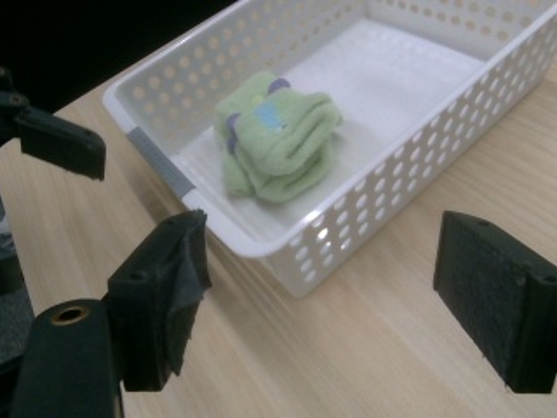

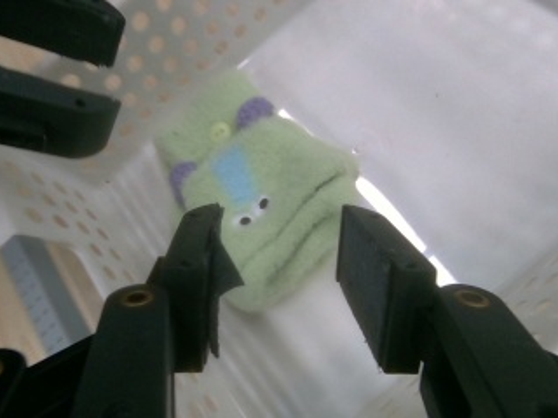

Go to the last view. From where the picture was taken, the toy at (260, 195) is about 16.8 cm away.
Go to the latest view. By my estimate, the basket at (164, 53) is 20.2 cm from the camera.
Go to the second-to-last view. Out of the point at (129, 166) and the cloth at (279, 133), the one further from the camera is the point at (129, 166).
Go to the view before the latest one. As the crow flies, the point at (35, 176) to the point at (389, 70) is 36.5 cm.
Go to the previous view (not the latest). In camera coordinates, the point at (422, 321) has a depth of 21.8 cm.
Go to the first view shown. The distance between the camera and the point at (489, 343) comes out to 7.9 cm.
